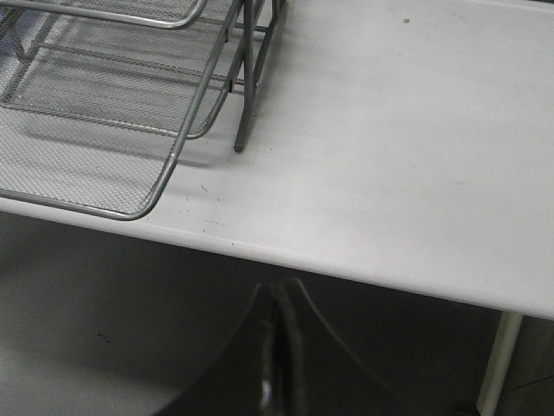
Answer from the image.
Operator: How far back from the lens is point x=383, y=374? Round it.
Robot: 40 inches
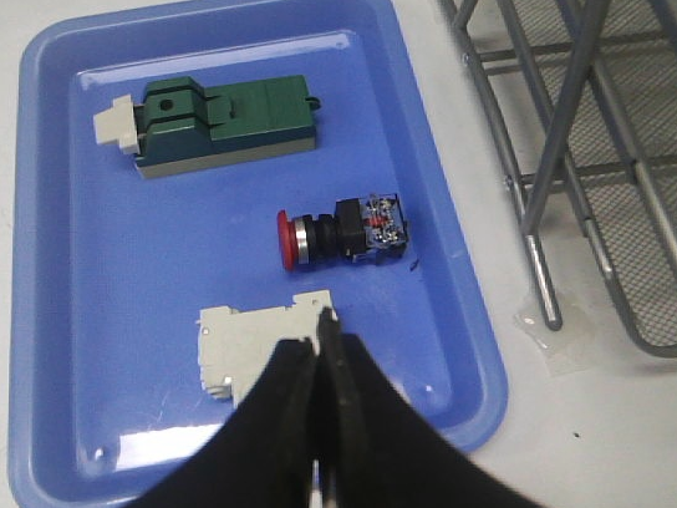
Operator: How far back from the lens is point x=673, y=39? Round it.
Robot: 9 inches
